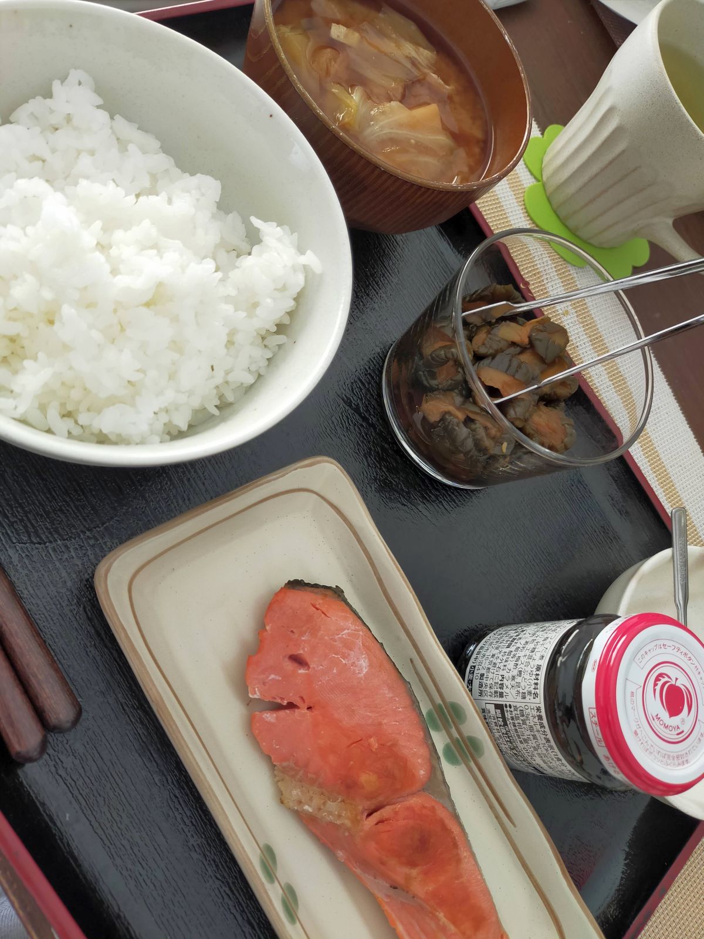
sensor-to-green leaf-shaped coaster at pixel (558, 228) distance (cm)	41.7
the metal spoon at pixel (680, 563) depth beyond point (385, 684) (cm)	5.6
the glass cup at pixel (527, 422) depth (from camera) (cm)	33.8
